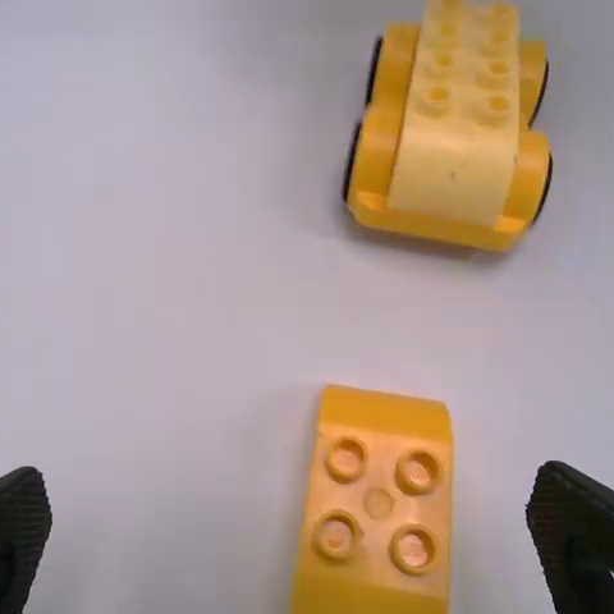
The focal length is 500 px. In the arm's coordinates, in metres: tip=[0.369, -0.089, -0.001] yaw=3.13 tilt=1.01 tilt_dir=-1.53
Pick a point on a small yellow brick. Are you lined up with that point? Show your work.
Small yellow brick: pixel (377, 517)
Where the gripper would land, going straight down: (296, 507)
Error right in the image ≈ 0.018 m
Error up in the image ≈ -0.002 m
Image right, in the arm's axes = (cos(yaw), sin(yaw)) = (cos(3.13), sin(3.13)) = (-1.000, 0.012)
Image up, in the arm's axes = (-sin(yaw), cos(yaw)) = (-0.012, -1.000)
Move = error right × image right + error up × image up = 0.018 × (-1.000, 0.012) + (-0.002) × (-0.012, -1.000) = (-0.018, 0.002) m
Goal = tip + move = (0.369, -0.089) + (-0.018, 0.002) = (0.351, -0.087) m
Length of the move = √((-0.018)² + 0.002²) = 0.018 m
Lined up (within 0.02 m)? 0.018 < 0.02, so yes
